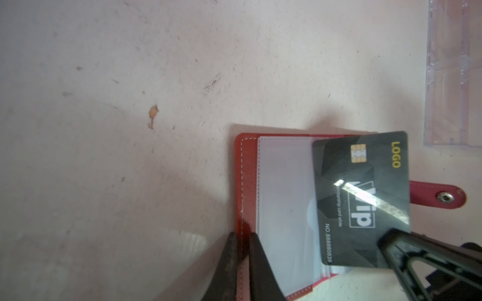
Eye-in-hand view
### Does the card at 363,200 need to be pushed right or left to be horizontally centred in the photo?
Left

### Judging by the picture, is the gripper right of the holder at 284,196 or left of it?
Left

